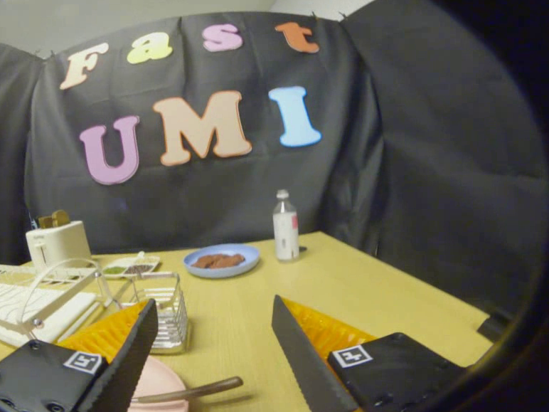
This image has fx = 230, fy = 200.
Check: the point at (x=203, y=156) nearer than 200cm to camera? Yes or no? Yes
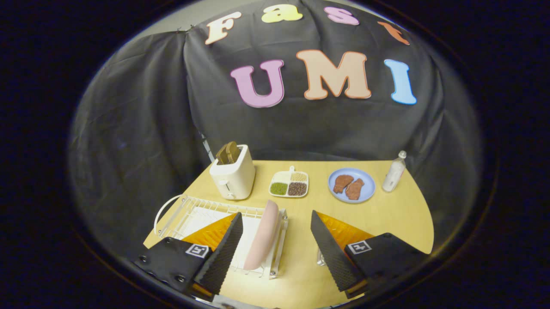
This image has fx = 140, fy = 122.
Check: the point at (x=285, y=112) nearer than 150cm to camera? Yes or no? Yes
